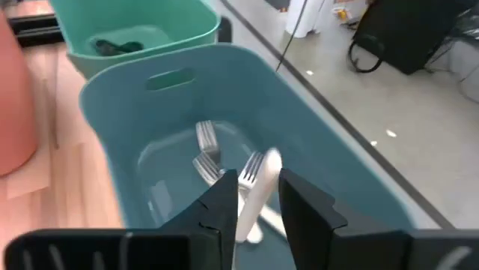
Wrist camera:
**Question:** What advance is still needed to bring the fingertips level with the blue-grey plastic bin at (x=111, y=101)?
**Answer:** about 14.1 centimeters

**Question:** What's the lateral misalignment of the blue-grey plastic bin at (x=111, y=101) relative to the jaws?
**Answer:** left 13.7 centimeters

